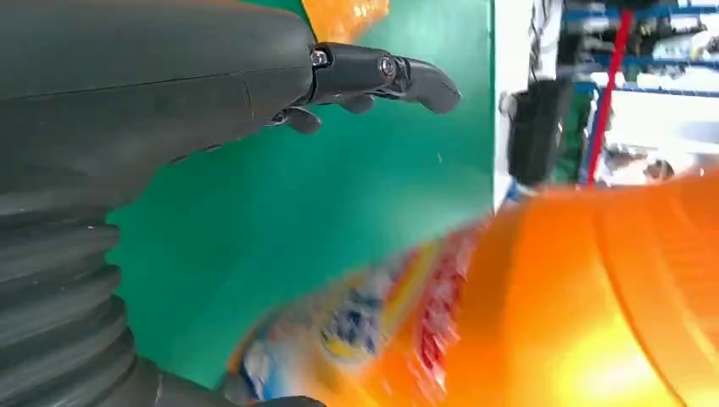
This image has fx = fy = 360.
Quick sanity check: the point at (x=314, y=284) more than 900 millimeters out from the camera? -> No
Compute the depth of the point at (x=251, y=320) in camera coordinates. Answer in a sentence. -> Relative to the camera, the point at (x=251, y=320) sits at a depth of 37.5 centimeters.
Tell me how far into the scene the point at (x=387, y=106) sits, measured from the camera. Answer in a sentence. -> The z-distance from the camera to the point at (x=387, y=106) is 46.6 centimeters.
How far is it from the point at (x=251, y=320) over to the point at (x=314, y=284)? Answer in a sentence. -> As the crow flies, the point at (x=251, y=320) to the point at (x=314, y=284) is 9.2 centimeters.
